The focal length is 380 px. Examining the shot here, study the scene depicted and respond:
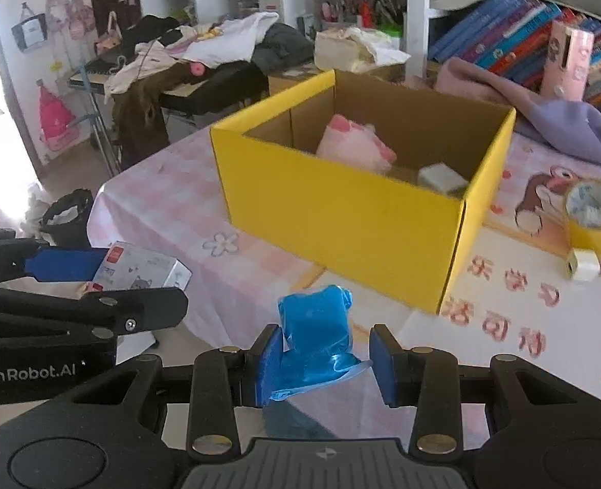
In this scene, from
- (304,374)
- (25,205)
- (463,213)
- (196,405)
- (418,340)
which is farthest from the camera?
(25,205)

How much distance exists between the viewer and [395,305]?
0.313 metres

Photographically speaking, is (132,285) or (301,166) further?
(301,166)

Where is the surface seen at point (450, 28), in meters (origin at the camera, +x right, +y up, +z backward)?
(0.315, 0.462, -0.678)

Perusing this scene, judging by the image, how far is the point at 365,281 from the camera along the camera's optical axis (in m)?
0.328

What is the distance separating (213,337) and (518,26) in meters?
0.759

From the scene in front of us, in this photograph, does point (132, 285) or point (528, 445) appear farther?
point (132, 285)

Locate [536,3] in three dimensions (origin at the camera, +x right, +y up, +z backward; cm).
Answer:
(43.5, 45.6, -51.1)

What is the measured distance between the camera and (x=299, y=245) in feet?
1.158

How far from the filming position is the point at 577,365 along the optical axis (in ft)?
0.795

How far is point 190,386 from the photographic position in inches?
3.41

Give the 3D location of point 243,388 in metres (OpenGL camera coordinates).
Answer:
(-0.015, -0.037, -0.094)

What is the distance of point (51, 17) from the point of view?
1717 millimetres

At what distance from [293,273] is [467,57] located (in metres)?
0.628

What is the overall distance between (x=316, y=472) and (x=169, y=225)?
1.329ft

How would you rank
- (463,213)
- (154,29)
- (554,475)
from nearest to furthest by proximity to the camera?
(554,475) < (463,213) < (154,29)

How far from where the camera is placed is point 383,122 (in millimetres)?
450

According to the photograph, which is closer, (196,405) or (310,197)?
(196,405)

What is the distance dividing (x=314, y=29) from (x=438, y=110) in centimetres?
72.2

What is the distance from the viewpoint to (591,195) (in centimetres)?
34.5

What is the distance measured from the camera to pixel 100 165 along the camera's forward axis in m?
2.089

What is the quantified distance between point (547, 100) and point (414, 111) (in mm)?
283
